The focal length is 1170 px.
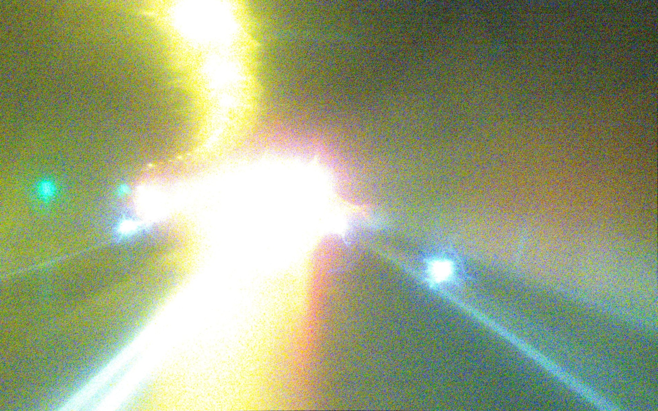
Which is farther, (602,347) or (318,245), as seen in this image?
(318,245)

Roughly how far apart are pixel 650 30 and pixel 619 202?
2149mm

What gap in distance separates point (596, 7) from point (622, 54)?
1.07m

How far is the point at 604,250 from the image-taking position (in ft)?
48.7

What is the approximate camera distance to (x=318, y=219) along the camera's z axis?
99.7ft

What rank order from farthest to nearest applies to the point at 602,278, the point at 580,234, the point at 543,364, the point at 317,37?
1. the point at 317,37
2. the point at 580,234
3. the point at 602,278
4. the point at 543,364

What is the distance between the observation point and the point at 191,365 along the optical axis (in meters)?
10.1

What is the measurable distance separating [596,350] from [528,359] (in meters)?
1.27

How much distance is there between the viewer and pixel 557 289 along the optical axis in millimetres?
15945

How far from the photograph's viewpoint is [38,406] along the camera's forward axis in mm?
7717

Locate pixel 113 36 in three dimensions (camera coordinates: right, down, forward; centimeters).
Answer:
(-510, -392, 2816)

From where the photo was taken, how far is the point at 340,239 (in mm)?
30338

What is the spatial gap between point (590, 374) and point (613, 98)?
537cm

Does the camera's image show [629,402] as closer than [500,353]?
Yes

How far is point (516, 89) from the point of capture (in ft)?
64.9

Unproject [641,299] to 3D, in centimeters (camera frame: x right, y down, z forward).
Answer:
(334, 103, 1246)

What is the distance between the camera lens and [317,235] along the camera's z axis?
99.4ft

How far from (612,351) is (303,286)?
20854mm

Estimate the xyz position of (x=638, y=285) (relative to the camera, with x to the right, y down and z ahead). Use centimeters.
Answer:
(345, 93, 1297)

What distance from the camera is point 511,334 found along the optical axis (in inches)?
486

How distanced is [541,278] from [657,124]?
5087mm

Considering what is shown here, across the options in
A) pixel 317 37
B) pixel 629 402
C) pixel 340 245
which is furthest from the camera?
pixel 340 245

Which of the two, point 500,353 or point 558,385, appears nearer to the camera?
point 558,385
